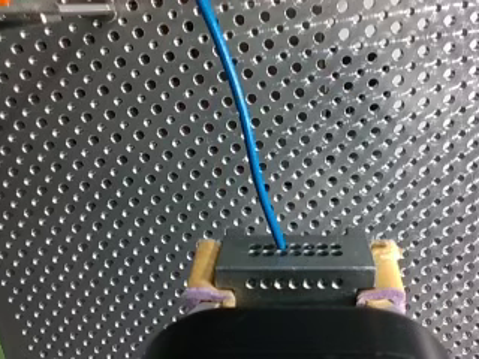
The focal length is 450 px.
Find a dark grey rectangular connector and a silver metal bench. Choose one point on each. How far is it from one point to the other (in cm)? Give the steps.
Dark grey rectangular connector: at (294, 262), depth ≈ 11.3 cm
Silver metal bench: at (458, 150), depth ≈ 38.5 cm
Offset across the image ≈ 15.2 cm
Depth offset = 38.5 - 11.3 = 27.2 cm
Total distance = sqrt(offset across the image^2 + depth offset^2) = sqrt(15.2^2 + 27.2^2) = 31.2 cm
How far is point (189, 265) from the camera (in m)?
0.432
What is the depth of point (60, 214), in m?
0.415
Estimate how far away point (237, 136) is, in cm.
38.4
